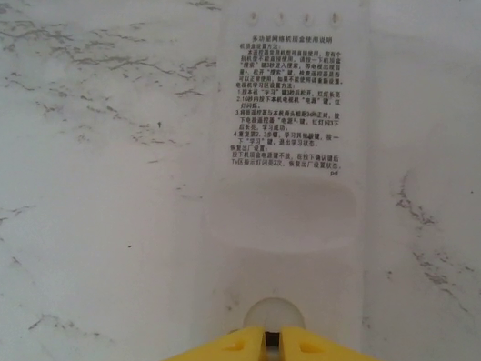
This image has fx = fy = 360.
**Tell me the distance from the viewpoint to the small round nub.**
10.1 centimetres

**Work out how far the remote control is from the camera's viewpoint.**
11.6 centimetres

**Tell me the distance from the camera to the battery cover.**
10.4 centimetres

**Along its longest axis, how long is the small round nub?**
1.6 centimetres

